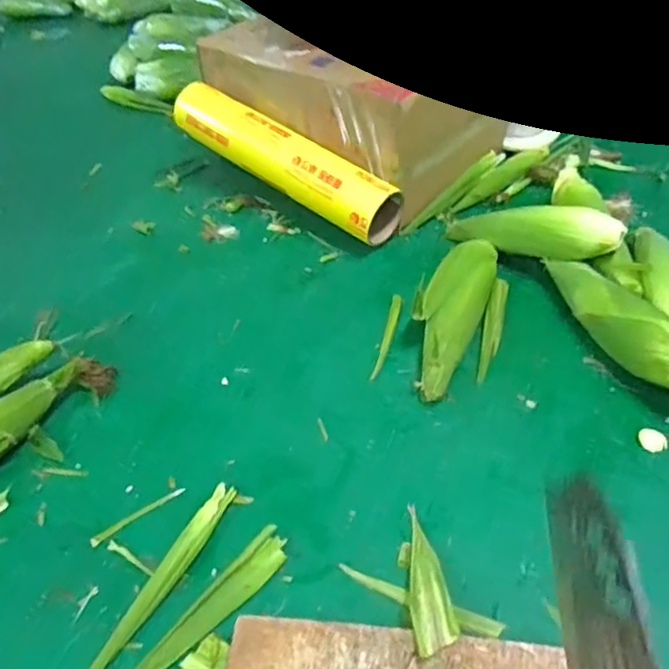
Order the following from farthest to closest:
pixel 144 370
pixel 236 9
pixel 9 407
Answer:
pixel 236 9 → pixel 144 370 → pixel 9 407

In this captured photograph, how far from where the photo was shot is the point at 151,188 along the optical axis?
3.512 ft

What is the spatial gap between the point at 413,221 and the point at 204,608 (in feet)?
2.025

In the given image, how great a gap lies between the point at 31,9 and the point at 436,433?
1808 mm

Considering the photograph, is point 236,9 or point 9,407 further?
point 236,9

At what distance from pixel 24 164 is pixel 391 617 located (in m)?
1.155

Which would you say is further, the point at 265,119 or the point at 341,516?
the point at 265,119

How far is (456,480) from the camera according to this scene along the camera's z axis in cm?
61.7

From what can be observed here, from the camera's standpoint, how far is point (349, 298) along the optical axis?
2.726ft

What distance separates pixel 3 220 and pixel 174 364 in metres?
0.553

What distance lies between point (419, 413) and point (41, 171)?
95.1 centimetres

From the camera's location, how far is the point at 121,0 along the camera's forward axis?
5.718 ft

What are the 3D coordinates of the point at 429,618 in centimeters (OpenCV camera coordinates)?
(7.6, 22.8, 49.4)

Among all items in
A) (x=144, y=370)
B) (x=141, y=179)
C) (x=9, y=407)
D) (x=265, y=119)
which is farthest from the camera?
(x=141, y=179)

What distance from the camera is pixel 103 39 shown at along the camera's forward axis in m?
1.681

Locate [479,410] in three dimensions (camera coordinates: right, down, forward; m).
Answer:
(0.159, 0.084, 0.676)

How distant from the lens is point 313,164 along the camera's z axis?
880 mm

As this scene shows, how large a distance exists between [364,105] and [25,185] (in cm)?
72.3

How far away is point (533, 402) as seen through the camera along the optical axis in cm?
67.8

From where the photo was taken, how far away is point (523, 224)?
32.36 inches

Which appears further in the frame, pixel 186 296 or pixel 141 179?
pixel 141 179

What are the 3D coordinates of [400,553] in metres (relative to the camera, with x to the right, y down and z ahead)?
(0.060, 0.197, 0.556)

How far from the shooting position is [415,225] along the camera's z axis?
933 millimetres
